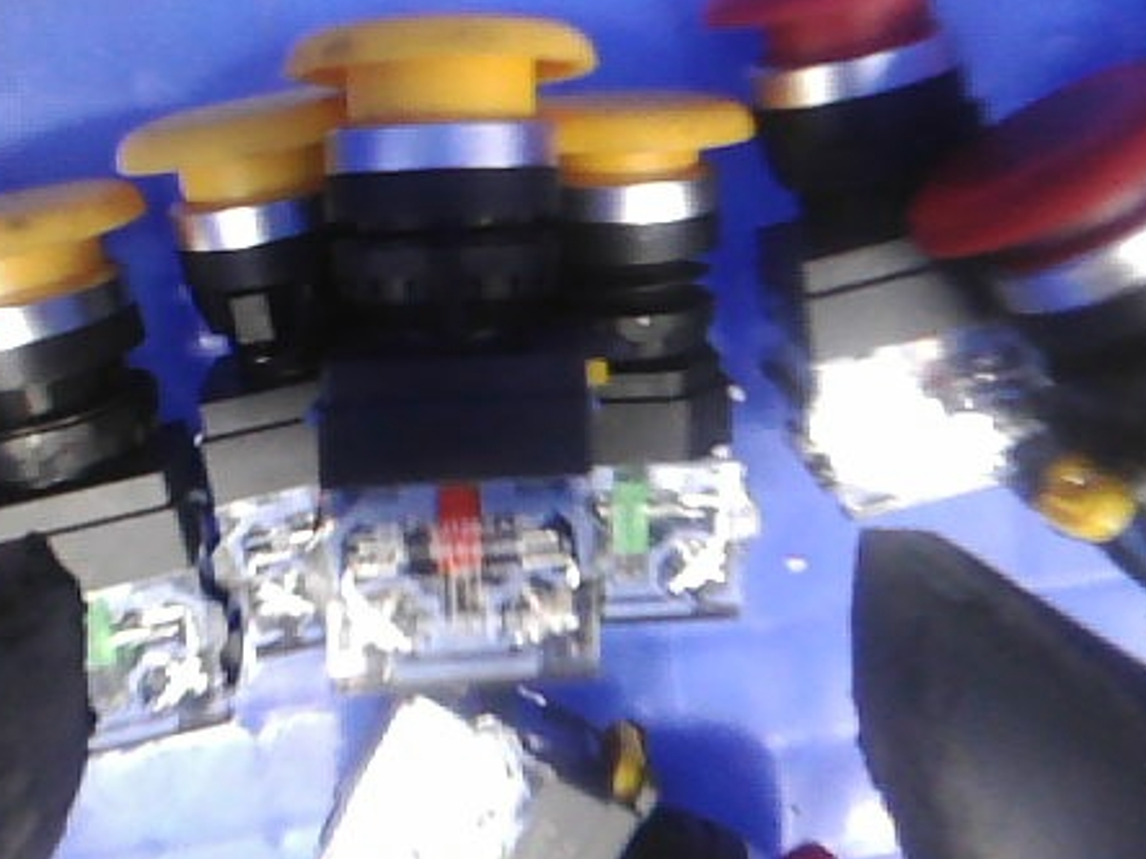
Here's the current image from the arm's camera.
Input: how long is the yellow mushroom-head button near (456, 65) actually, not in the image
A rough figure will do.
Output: Around 37 mm, longest side.
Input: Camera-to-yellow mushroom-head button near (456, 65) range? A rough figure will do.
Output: 147 mm, roughly.
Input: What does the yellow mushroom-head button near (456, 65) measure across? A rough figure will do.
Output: 12 mm or so.
